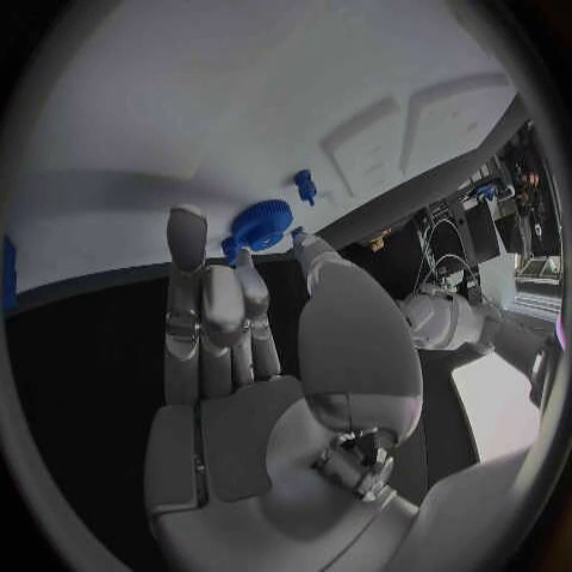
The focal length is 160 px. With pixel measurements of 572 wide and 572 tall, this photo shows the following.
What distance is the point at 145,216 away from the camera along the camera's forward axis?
0.07 metres

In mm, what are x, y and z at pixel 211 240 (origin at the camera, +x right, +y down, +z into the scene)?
(-69, -36, 147)

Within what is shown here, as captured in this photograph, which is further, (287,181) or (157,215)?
(287,181)

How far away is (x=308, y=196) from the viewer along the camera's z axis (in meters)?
0.11

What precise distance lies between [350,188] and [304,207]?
53 mm

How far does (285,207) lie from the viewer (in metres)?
0.14

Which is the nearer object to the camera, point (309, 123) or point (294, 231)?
point (309, 123)

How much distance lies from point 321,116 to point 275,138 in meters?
0.03

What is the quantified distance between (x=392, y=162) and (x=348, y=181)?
5.1 centimetres

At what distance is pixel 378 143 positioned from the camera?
0.09 m

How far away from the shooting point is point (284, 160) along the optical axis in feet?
0.30

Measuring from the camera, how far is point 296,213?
0.17 meters

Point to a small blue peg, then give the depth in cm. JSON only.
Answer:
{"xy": [305, 184], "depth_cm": 10.6}

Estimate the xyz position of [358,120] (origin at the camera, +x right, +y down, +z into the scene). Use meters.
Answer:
(0.046, -0.079, 0.070)

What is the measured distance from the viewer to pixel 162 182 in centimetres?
6.3

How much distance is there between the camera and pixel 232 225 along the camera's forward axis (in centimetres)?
14.2

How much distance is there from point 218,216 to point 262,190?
39mm

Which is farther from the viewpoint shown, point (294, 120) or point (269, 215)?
point (269, 215)
